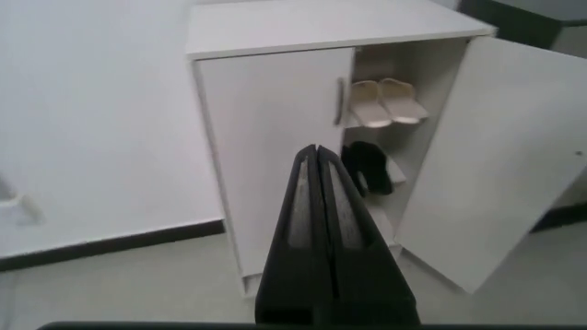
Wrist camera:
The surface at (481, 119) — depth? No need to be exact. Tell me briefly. The surface at (481, 119) sits about 52 cm away.
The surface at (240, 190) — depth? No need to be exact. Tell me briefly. The surface at (240, 190) sits about 54 cm away.
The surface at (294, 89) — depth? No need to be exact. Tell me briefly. The surface at (294, 89) sits about 44 cm away.
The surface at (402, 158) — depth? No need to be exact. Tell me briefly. The surface at (402, 158) sits about 77 cm away.
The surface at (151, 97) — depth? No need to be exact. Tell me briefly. The surface at (151, 97) sits about 66 cm away.
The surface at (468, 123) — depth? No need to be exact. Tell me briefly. The surface at (468, 123) sits about 54 cm away.
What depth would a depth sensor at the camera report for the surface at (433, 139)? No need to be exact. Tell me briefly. 61 cm, roughly.
